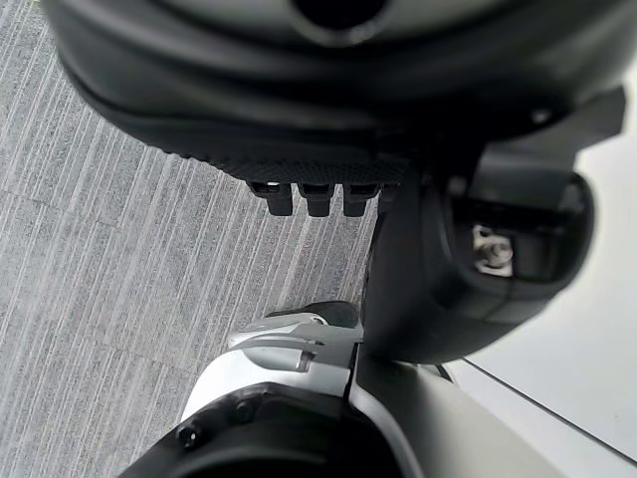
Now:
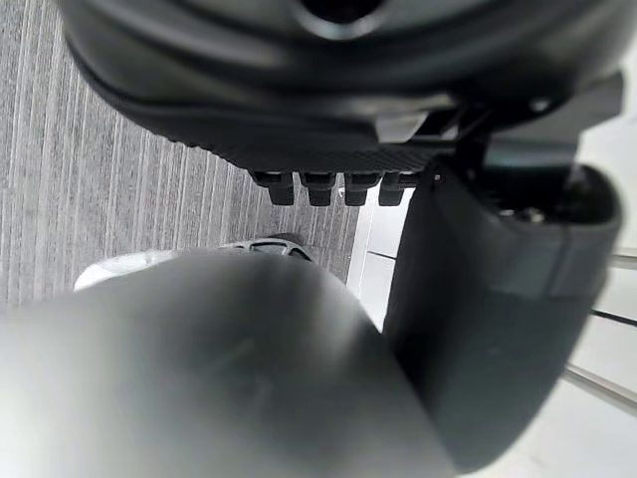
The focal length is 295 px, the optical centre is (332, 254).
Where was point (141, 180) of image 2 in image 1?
[224, 235]
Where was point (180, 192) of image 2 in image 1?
[253, 249]
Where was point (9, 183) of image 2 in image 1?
[118, 223]
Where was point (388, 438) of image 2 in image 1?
out of view
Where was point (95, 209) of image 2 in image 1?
[180, 254]
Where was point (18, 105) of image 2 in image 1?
[141, 161]
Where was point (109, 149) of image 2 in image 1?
[204, 206]
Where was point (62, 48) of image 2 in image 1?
hidden
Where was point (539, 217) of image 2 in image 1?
on the gripper
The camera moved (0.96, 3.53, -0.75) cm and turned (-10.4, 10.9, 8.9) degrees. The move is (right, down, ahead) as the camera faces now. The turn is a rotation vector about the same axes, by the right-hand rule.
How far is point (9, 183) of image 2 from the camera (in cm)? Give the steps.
Same point in image 1: (118, 223)
Lens distortion: too large to triangulate
Depth ≈ 49.7 cm
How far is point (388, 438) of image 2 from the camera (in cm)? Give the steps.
Same point in image 1: out of view, so can't triangulate
Depth ≈ 6.1 cm
